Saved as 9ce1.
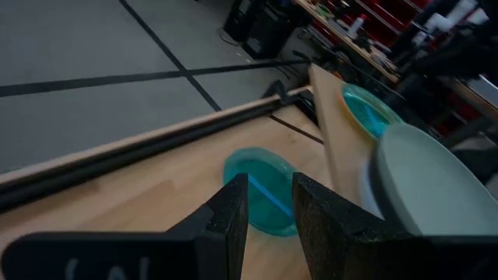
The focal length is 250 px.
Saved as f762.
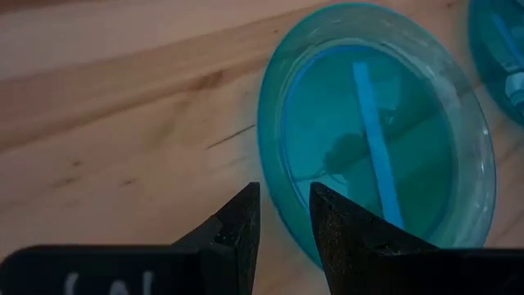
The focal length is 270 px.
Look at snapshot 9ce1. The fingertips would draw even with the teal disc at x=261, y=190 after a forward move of 25.4 cm.
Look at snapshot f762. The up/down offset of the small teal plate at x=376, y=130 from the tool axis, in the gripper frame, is 1.3 cm up.
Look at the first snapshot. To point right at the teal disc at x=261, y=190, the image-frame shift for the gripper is down.
